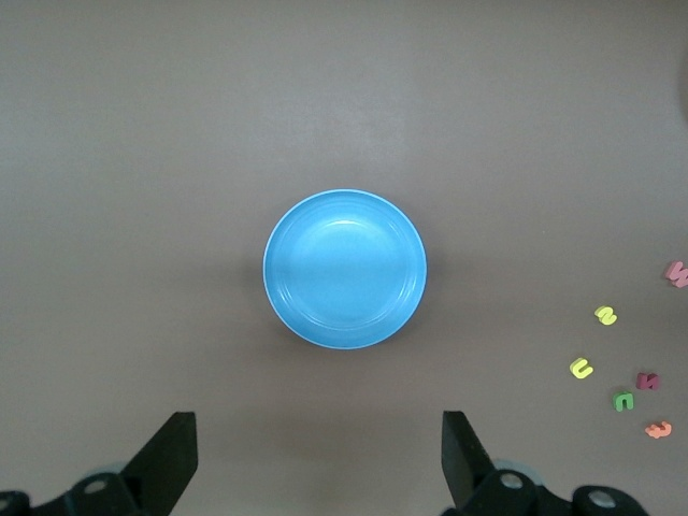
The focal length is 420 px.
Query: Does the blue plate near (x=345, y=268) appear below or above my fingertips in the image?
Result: above
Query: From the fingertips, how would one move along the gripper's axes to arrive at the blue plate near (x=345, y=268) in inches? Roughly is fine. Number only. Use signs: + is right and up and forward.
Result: (0, 1, 14)
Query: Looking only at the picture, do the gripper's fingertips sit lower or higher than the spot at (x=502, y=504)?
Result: higher
